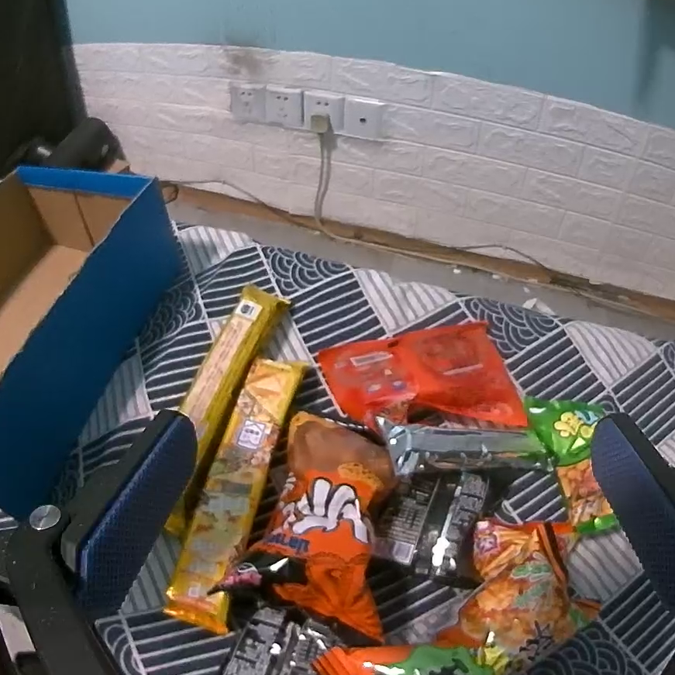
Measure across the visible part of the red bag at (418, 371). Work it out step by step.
Physical size ≈ 15.7 cm
Edge pixels: (320, 367), (509, 375)
Size in pixels = sqrt((509 - 320)^2 + (375 - 367)^2) = 189 px
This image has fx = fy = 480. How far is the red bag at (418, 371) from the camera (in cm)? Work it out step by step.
Depth = focal length * physical size / size in pixels = 480 * 15.7 / 189 = 39.9 cm
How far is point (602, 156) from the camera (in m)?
0.801
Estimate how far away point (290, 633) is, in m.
0.222
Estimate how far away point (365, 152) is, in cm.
93.9
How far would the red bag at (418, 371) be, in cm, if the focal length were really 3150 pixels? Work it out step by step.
Depth = focal length * physical size / size in pixels = 3150 * 15.7 / 189 = 261.7 cm
